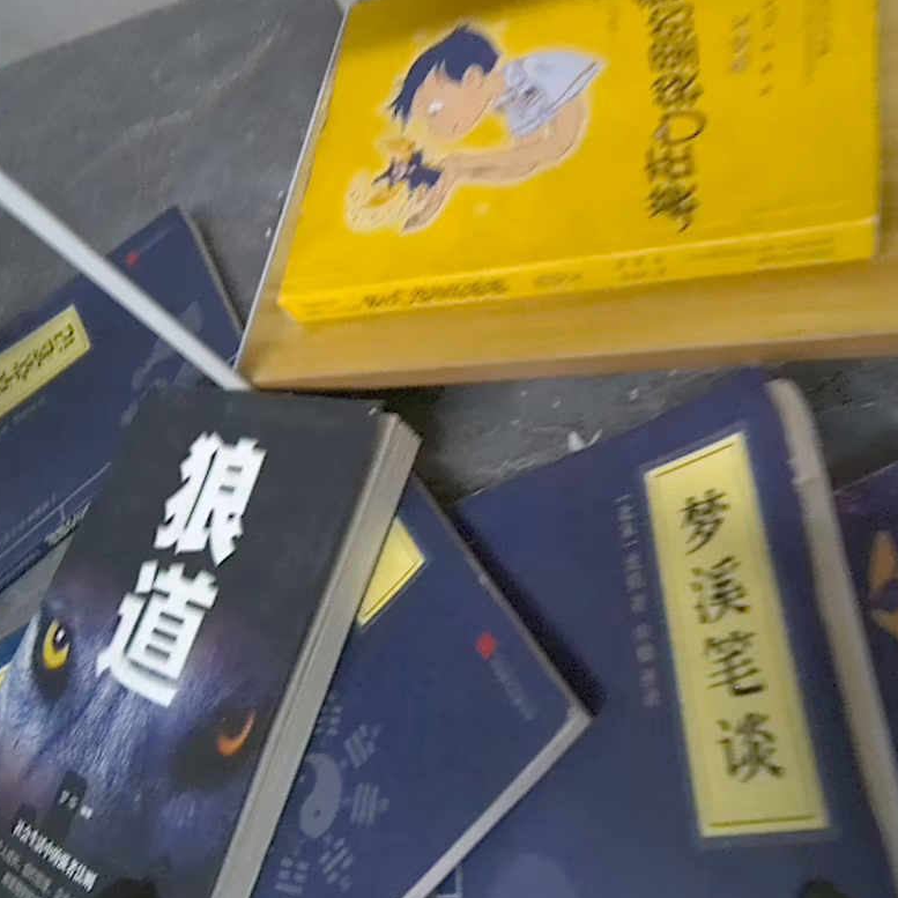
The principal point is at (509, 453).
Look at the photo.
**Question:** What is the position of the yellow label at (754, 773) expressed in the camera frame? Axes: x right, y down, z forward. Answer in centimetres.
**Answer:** (6.7, 6.7, 18.2)

